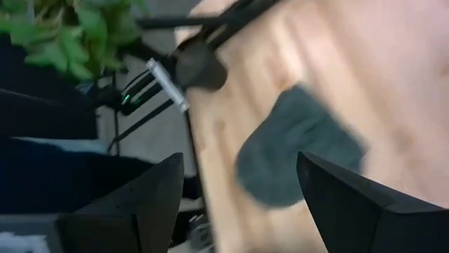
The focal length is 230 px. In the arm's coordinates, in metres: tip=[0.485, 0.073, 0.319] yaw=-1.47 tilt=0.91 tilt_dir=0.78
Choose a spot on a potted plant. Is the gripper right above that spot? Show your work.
Potted plant: at (71, 32)
Spot straight below the gripper: (362, 186)
Error right in the image ≈ -0.180 m
Error up in the image ≈ 0.145 m
Image right, in the arm's axes = (cos(yaw), sin(yaw)) = (cos(-1.47), sin(-1.47)) = (0.101, -0.995)
Image up, in the arm's axes = (-sin(yaw), cos(yaw)) = (0.995, 0.101)
Move = error right × image right + error up × image up = -0.180 × (0.101, -0.995) + 0.145 × (0.995, 0.101) = (0.126, 0.194) m
Goal = tip + move = (0.485, 0.073) + (0.126, 0.194) = (0.611, 0.267) m
Length of the move = √(0.126² + 0.194²) = 0.231 m
Lined up (within 0.02 m)? 0.231 ≥ 0.02, so no
